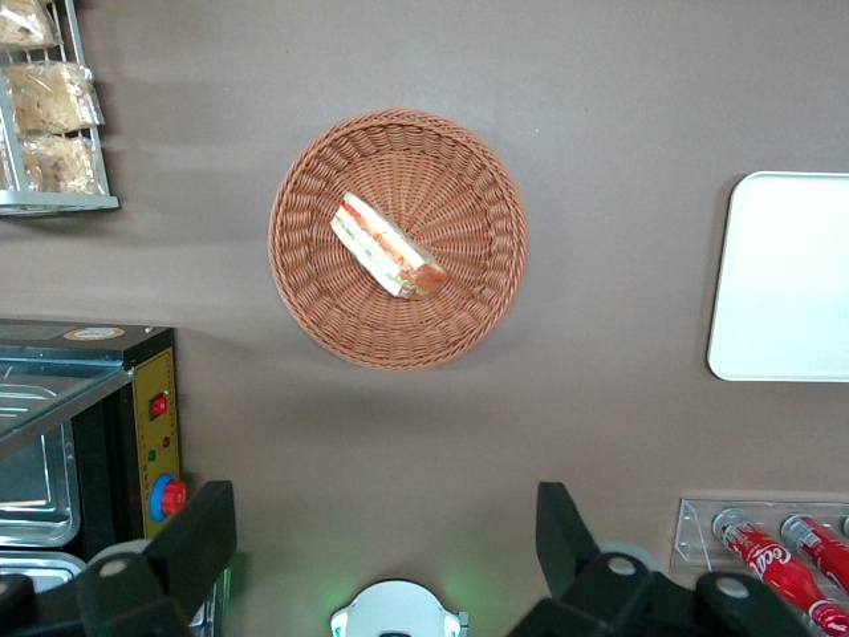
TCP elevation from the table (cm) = 49.7
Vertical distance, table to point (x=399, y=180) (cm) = 1.6
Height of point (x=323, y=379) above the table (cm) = 0.0
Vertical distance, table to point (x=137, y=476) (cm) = 11.9
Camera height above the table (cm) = 64.5
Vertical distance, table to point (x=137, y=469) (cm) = 11.8
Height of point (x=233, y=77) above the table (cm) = 0.0
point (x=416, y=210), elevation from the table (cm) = 1.7
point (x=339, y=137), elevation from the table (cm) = 5.2
